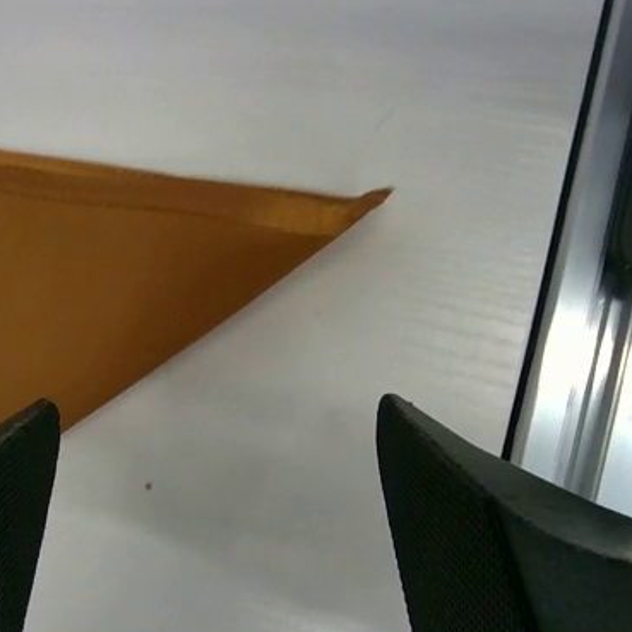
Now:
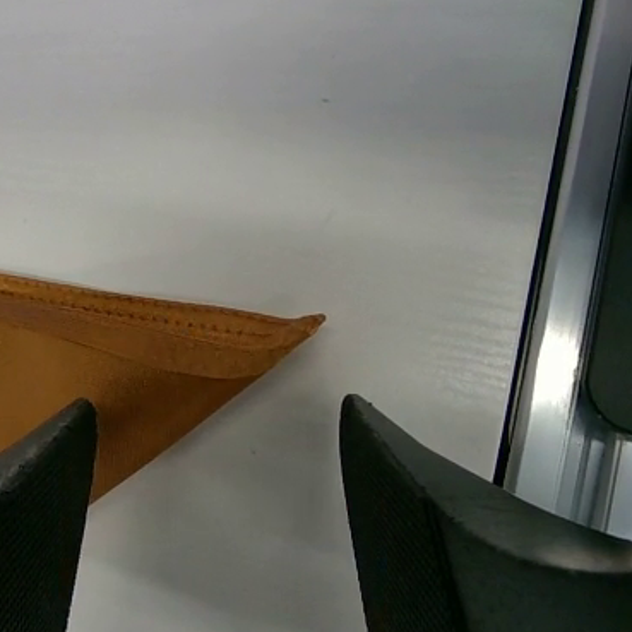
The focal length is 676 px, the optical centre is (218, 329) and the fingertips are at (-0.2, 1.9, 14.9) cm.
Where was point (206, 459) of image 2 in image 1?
[273, 321]
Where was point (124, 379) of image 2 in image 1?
[199, 249]
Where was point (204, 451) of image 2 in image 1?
[277, 308]
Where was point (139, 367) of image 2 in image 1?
[214, 238]
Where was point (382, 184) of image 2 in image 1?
[439, 79]
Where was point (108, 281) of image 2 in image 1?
[179, 166]
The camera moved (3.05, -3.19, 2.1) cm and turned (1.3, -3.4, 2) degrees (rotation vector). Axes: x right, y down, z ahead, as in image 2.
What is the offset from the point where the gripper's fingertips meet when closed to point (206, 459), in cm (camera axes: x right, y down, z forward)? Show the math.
In image 1: (273, 321)
Lens distortion: small
With the camera's turn undone = (273, 321) rotated by (-1.3, 3.4, -2) degrees = (314, 334)
Disparity in y = 334 - 459 = -125 px
Pixels from centre = 334 - 329 = 5 px
Depth = (focal length × move down - pixels from centre × move ahead) / disparity = (676 × (-3.19) - 5 × 2.1) / (-125) = (-2156.44 - 10.5) / (-125) = -2166.94 / (-125) = 17.3 cm
Right of the camera = (x - centre x) × depth / focal length = (206 - 218) × 17.3 / 676 = -0.3 cm
Down from the camera = (y - centre y) × depth / focal length = (459 - 329) × 17.3 / 676 = 3.3 cm
Offset = (right, down, depth) - fingertips = (-0.3, 3.3, 17.3) - (-0.2, 1.9, 14.9) = (-0.1, 1.4, 2.4) cm
Between the fingers? no
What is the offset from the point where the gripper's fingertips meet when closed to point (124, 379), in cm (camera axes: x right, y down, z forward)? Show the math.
In image 1: (199, 249)
Lens distortion: small
With the camera's turn undone = (199, 249) rotated by (-1.3, 3.4, -2) degrees = (237, 265)
Disparity in y = 265 - 379 = -114 px
Pixels from centre = 265 - 329 = -64 px
Depth = (focal length × move down - pixels from centre × move ahead) / disparity = (676 × (-3.19) - (-64) × 2.1) / (-114) = (-2156.44 - (-134.4)) / (-114) = -2022.04 / (-114) = 17.7 cm
Right of the camera = (x - centre x) × depth / focal length = (124 - 218) × 17.7 / 676 = -2.5 cm
Down from the camera = (y - centre y) × depth / focal length = (379 - 329) × 17.7 / 676 = 1.3 cm
Offset = (right, down, depth) - fingertips = (-2.5, 1.3, 17.7) - (-0.2, 1.9, 14.9) = (-2.3, -0.6, 2.8) cm
Between the fingers? no
